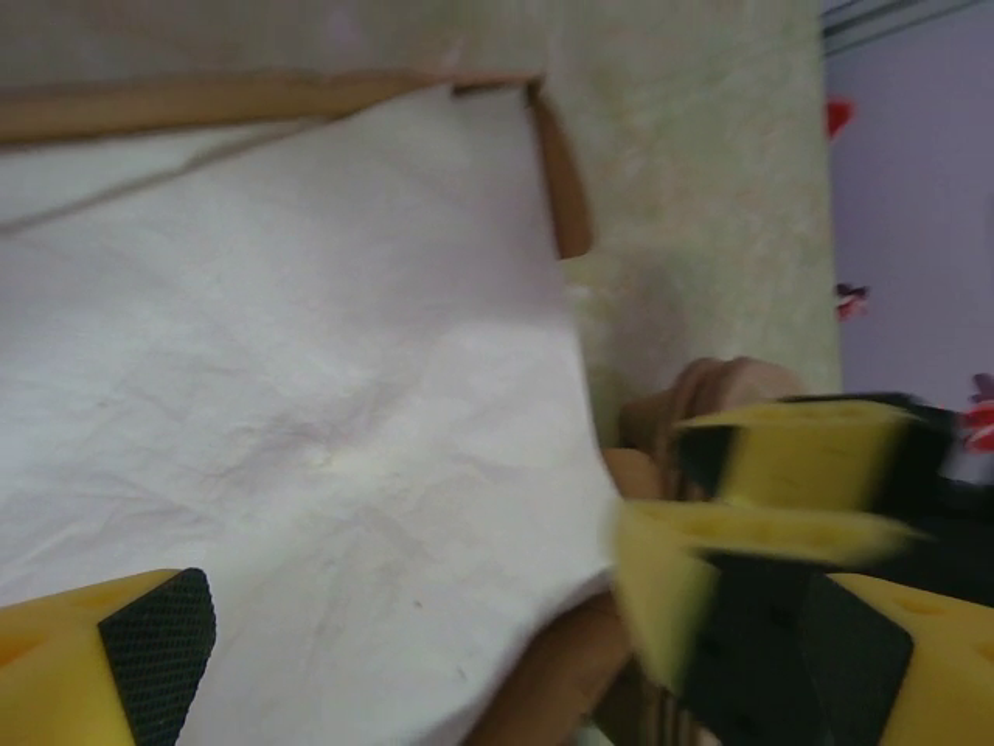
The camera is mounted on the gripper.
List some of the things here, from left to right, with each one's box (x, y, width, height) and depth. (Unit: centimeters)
1. white paper sheet: [0, 90, 613, 656]; 17.7 cm
2. brown cardboard box: [0, 71, 592, 187]; 12.8 cm

